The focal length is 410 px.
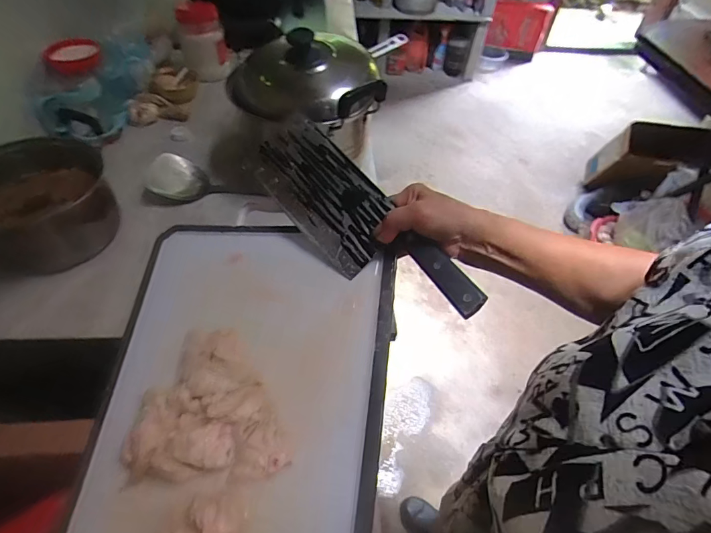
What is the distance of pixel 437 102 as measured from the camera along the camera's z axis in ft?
7.56

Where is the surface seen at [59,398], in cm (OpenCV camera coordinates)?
(-39.3, 17.5, 54.6)

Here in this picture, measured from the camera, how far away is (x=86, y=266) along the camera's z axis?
606 mm

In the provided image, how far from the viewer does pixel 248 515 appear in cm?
34.9

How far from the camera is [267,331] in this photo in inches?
16.86

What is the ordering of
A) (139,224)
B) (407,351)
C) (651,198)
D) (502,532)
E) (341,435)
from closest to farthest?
(502,532) → (341,435) → (139,224) → (407,351) → (651,198)

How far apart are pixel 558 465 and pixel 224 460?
0.946 ft

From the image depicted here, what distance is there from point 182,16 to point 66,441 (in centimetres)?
80.7

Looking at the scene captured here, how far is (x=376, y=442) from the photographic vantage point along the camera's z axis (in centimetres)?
37.8

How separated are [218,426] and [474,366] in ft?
3.64

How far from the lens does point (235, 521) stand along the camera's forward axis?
349mm

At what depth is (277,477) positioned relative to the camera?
35.9 cm

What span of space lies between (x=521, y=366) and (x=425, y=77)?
1812 millimetres

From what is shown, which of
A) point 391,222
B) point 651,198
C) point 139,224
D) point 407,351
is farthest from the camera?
point 651,198

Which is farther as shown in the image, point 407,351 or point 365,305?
point 407,351

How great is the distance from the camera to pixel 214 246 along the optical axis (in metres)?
0.48

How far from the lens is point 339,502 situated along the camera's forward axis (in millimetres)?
356

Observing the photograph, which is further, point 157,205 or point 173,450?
point 157,205

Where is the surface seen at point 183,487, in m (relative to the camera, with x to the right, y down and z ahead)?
(-0.157, 0.203, 0.378)

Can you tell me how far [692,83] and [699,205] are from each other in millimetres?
433

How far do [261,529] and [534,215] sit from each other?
1.80m

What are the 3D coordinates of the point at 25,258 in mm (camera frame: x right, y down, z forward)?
(-458, -11, 572)

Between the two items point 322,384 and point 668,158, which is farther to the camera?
point 668,158
